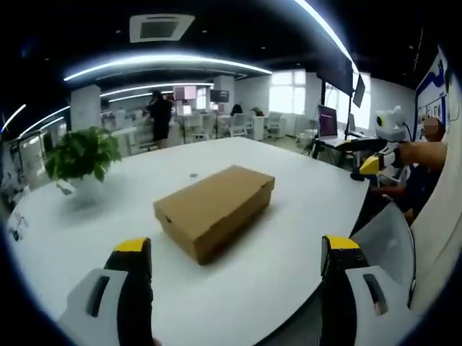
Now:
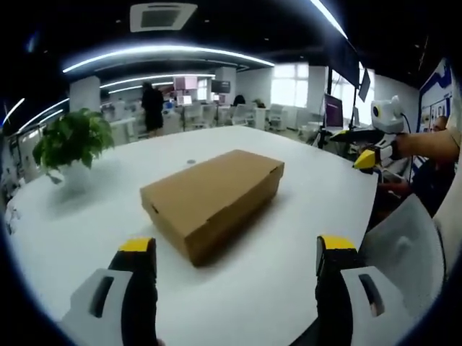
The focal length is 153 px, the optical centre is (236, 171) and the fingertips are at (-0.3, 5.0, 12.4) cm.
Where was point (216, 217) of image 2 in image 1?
[217, 225]
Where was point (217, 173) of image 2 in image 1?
[217, 188]
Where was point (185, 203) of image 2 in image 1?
[192, 214]
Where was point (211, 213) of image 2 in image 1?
[212, 222]
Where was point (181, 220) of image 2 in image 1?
[190, 227]
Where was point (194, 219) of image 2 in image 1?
[200, 226]
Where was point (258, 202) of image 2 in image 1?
[253, 212]
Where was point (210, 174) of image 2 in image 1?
[211, 190]
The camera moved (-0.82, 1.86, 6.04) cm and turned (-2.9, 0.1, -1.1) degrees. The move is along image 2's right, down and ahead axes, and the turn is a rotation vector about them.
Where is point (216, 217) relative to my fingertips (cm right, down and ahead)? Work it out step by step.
Match in image 1: (217, 225)
Lens distortion: small
With the camera's turn undone = (217, 225) rotated by (2.9, -0.1, 1.1) degrees = (216, 216)
Parallax in y = 216 − 217 = -1 px, too small to triangulate
Depth by eye ≈ 20.9 cm
Right of the camera ≈ -2.8 cm
Down from the camera ≈ 6.5 cm
From the fingertips = (right, down, depth) − fingertips = (-2.8, 6.5, 20.9) − (-0.3, 5.0, 12.4) = (-2.5, 1.5, 8.5) cm
Would the fingertips close on that exact spot? no
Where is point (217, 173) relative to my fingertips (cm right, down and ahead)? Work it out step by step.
Match in image 1: (217, 188)
Lens distortion: small
With the camera's turn undone = (217, 188) rotated by (2.9, -0.1, 1.1) degrees = (217, 180)
Parallax in y = 180 − 173 = 7 px, too small to triangulate
Depth by eye ≈ 31.3 cm
Right of the camera = (x − centre x) × depth ÷ focal length = (217 − 236) × 31.3 ÷ 153 = -3.9 cm
Down from the camera = (y − centre y) × depth ÷ focal length = (173 − 171) × 31.3 ÷ 153 = 0.4 cm
From the fingertips = (right, down, depth) − fingertips = (-3.9, 0.4, 31.3) − (-0.3, 5.0, 12.4) = (-3.6, -4.6, 18.9) cm
Would the fingertips close on that exact spot? no
